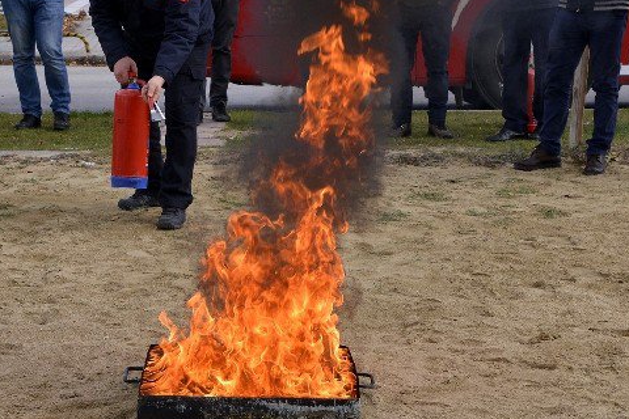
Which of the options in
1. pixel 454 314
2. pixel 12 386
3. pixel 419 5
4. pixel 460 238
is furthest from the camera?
pixel 419 5

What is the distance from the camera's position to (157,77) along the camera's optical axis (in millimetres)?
7205

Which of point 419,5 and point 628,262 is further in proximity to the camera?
point 419,5

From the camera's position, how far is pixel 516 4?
1059cm

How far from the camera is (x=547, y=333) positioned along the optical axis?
230 inches

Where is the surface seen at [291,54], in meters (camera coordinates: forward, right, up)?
(5.34, -0.09, 0.64)

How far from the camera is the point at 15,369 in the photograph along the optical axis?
5.28 metres

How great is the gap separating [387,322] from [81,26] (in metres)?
19.2

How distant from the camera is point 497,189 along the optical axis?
9091 millimetres

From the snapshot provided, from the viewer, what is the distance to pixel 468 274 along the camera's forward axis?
682 centimetres

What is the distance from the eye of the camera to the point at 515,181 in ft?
30.8

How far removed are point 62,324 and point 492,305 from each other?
203cm

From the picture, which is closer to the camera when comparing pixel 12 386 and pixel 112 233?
pixel 12 386

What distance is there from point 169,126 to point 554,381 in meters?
3.40

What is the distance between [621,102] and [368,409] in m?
10.2

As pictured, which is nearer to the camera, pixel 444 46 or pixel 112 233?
pixel 112 233

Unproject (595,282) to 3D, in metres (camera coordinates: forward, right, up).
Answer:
(6.68, 1.44, -0.37)

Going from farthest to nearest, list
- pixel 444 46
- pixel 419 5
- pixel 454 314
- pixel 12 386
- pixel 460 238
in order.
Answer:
pixel 444 46
pixel 419 5
pixel 460 238
pixel 454 314
pixel 12 386

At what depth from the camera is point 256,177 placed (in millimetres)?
5600

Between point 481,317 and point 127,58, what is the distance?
2782 mm

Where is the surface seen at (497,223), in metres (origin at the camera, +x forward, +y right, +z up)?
(8.02, 1.13, -0.08)

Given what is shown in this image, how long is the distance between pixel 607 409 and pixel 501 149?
19.2 feet

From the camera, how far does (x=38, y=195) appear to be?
869cm
